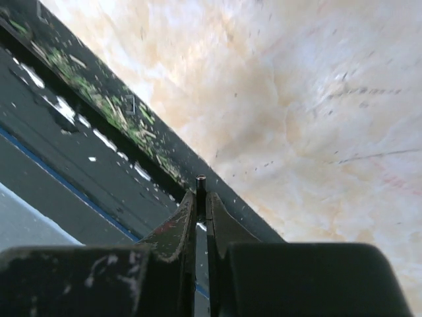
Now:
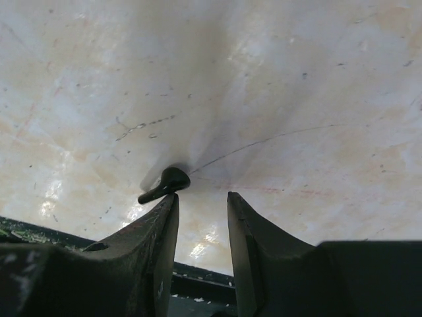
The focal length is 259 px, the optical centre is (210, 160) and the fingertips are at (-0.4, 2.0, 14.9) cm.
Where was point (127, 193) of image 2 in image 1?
[297, 154]
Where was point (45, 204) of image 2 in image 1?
[220, 137]
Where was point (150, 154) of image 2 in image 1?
[348, 122]
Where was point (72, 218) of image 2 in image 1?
[230, 160]
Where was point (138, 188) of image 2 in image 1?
[311, 152]
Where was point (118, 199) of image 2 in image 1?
[285, 156]
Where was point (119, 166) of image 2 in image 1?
[311, 123]
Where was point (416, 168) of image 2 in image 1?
out of view
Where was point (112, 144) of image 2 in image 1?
[320, 100]
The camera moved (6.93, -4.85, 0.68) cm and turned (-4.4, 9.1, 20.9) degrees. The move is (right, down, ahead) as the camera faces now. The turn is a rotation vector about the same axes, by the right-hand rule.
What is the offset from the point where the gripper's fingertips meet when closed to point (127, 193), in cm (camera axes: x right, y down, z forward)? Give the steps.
In image 1: (297, 154)
Lens distortion: small
With the camera's turn undone = (297, 154) rotated by (4.4, -9.1, -20.9) degrees = (244, 112)
Parallax in x = 244 - 127 = 117 px
Pixels from centre = 244 - 210 = 34 px
Depth = (focal length * move right - pixels from centre * move ahead) / parallax = (259 * 6.93 - 34 * 0.68) / 117 = (1794.87 - 23.12) / 117 = 1771.75 / 117 = 15.1 cm
Right of the camera = (x - centre x) * depth / focal length = (127 - 210) * 15.1 / 259 = -4.8 cm
Down from the camera = (y - centre y) * depth / focal length = (193 - 160) * 15.1 / 259 = 1.9 cm
From the fingertips = (right, down, depth) - fingertips = (-4.8, 1.9, 15.1) - (-0.4, 2.0, 14.9) = (-4.4, -0.1, 0.2) cm
If I closed now, would that point be between the fingertips? maybe
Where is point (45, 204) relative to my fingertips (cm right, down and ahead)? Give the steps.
In image 1: (220, 137)
Lens distortion: small
With the camera's turn undone = (220, 137) rotated by (4.4, -9.1, -20.9) degrees = (167, 122)
Parallax in x = 167 - 45 = 122 px
Pixels from centre = 167 - 210 = -43 px
Depth = (focal length * move right - pixels from centre * move ahead) / parallax = (259 * 6.93 - (-43) * 0.68) / 122 = (1794.87 - (-29.24)) / 122 = 1824.11 / 122 = 15.0 cm
Right of the camera = (x - centre x) * depth / focal length = (45 - 210) * 15.0 / 259 = -9.6 cm
Down from the camera = (y - centre y) * depth / focal length = (204 - 160) * 15.0 / 259 = 2.5 cm
From the fingertips = (right, down, depth) - fingertips = (-9.6, 2.5, 15.0) - (-0.4, 2.0, 14.9) = (-9.2, 0.5, 0.1) cm
If I closed now, would that point be between the fingertips? no
